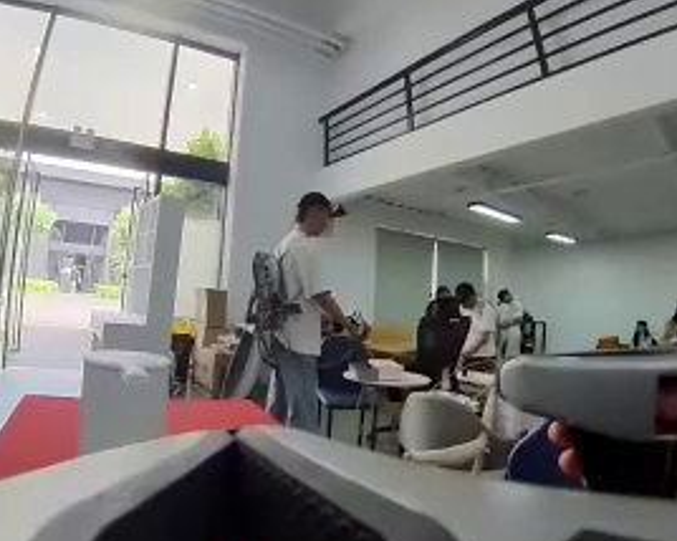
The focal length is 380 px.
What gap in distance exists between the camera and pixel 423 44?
160.31 inches

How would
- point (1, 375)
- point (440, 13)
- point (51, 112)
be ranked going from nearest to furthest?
point (1, 375) → point (51, 112) → point (440, 13)

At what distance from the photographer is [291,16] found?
471.2cm

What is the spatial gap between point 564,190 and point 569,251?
2949 millimetres

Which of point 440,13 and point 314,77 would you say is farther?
point 314,77

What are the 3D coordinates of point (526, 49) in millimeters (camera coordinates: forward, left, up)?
(3198, -1819, 1936)

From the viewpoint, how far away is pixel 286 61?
502.2 cm

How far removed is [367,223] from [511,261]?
4.016 metres

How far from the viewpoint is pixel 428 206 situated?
20.029 ft

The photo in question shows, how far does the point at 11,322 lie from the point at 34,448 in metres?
3.768

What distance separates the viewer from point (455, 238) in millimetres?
7448

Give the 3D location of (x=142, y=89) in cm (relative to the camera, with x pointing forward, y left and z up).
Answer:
(392.0, 229.3, 225.4)

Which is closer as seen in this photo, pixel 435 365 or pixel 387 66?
pixel 435 365

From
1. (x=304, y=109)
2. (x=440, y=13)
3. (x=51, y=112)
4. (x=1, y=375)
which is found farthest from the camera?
(x=304, y=109)

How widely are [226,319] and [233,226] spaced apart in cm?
117.1

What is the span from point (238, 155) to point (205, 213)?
2.815ft

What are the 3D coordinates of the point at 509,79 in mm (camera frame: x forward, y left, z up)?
(3474, -1715, 1765)

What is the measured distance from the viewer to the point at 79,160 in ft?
11.199

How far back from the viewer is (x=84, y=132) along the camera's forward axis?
3.430 m

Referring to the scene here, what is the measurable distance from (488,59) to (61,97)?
15.138 feet

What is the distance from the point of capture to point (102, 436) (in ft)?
1.577

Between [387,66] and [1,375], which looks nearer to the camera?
[1,375]

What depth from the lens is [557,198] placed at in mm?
5147
